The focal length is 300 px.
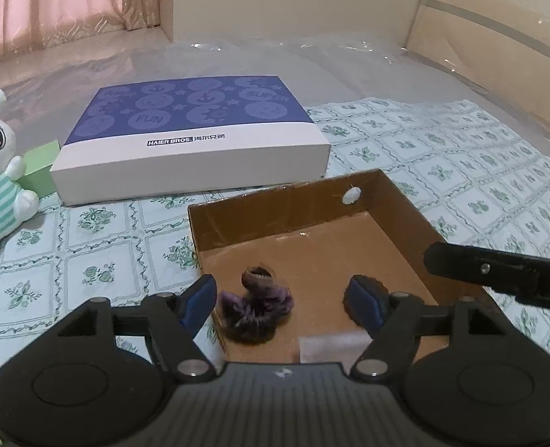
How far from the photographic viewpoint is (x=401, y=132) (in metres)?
0.534

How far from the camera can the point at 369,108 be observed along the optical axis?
1.997 ft

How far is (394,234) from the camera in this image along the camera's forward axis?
330 millimetres

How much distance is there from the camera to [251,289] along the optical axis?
9.26 inches

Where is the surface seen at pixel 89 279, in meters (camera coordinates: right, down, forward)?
(-0.191, 0.060, 0.269)

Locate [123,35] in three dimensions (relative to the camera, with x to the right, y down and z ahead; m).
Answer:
(-0.787, -0.946, 1.201)

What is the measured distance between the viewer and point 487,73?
3.297 feet

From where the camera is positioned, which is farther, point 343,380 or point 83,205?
point 83,205

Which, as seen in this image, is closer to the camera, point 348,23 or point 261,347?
point 261,347

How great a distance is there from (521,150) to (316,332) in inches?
31.41

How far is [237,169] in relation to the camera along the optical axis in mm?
364

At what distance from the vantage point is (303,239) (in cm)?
33.3

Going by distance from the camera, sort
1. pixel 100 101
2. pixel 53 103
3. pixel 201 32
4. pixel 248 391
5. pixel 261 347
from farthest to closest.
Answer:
pixel 201 32 → pixel 53 103 → pixel 100 101 → pixel 261 347 → pixel 248 391

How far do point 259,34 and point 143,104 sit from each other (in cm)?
88.4

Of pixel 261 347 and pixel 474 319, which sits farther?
pixel 261 347

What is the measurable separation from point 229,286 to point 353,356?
133 millimetres

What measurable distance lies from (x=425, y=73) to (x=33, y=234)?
129.8 cm

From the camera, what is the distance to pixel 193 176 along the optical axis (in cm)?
35.5

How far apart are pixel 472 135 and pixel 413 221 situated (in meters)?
0.504

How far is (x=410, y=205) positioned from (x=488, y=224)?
190 millimetres

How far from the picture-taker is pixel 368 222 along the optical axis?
1.171ft

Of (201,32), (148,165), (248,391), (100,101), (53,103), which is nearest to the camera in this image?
(248,391)

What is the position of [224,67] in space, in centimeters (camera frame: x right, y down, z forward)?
(-13.6, -41.3, 72.7)
